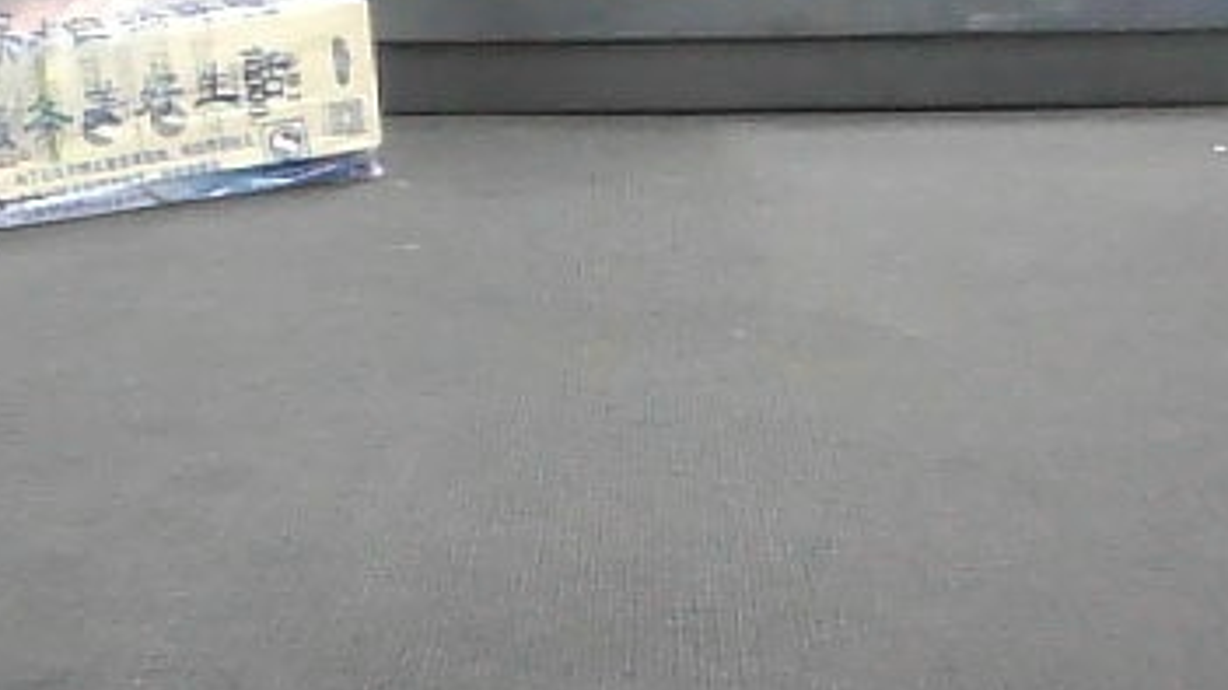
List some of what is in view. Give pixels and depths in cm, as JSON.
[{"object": "clear plastic bag with box", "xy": [50, 22], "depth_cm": 76.7}]
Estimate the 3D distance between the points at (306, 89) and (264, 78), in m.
0.022
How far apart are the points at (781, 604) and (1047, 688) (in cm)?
7.1
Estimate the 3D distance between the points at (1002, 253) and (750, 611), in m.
0.337
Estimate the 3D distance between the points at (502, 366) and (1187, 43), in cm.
56.2
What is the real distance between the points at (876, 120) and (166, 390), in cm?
53.4
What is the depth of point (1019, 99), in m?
0.978
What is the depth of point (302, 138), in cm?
83.5
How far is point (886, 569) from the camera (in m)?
0.438
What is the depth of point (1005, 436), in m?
0.524
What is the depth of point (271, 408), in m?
0.556
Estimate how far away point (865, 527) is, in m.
0.466
